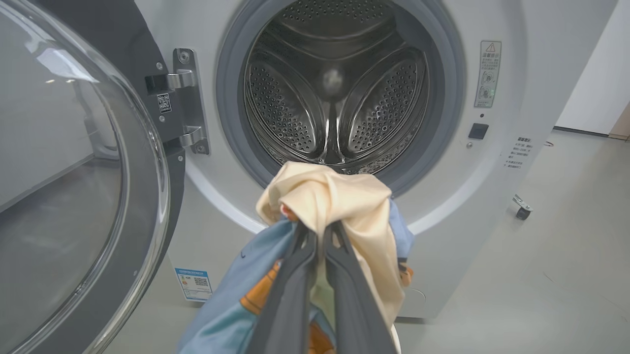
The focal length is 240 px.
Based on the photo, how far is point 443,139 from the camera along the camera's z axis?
1.128ft

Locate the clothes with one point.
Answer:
[325, 196]

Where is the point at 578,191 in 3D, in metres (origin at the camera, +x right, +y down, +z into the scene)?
(1.470, 0.021, 1.279)

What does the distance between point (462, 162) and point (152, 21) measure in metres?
0.452

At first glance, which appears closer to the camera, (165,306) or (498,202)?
(498,202)

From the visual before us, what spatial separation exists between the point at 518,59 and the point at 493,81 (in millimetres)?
32

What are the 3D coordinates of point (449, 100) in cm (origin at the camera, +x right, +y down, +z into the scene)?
(17.6, -11.5, 31.3)

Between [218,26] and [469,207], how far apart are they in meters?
0.440

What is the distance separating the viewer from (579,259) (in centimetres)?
80.3

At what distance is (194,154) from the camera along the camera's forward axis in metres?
0.367

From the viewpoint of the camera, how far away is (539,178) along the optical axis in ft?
4.524

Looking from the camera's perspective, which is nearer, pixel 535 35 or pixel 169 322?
pixel 535 35

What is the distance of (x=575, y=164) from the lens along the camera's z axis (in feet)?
5.420

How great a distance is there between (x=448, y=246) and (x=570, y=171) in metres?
1.844

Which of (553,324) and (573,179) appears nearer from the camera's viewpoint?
(553,324)

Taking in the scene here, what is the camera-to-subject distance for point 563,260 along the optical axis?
0.796 m

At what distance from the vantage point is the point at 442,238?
41.6cm

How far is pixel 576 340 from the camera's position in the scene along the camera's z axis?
551 mm

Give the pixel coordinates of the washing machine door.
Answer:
[74, 196]
